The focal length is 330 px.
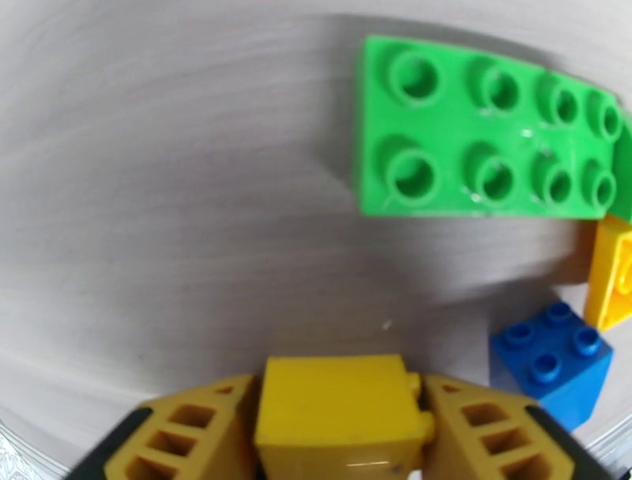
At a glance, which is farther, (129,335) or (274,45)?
(129,335)

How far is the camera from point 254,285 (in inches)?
3.19

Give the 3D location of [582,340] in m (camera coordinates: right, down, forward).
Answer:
(0.070, 0.031, 0.067)

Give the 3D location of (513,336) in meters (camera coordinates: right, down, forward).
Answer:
(0.055, 0.032, 0.084)

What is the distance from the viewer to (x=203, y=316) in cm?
8.4

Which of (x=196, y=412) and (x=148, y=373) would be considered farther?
(x=148, y=373)

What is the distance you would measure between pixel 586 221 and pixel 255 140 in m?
0.099

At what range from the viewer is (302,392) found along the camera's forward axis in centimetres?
7.4

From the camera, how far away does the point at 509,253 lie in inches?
3.21

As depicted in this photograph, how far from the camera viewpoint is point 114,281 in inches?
3.13

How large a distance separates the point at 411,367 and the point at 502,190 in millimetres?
62

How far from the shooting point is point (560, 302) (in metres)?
0.084

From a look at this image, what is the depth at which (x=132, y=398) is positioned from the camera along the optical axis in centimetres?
9.6

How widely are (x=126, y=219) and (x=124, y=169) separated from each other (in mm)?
13

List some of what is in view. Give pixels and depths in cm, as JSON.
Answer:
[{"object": "bench", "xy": [158, 197], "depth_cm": 7.3}, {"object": "green lego", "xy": [474, 134], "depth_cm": 5.2}]

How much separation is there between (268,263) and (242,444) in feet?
0.157

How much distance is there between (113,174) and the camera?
7.0cm
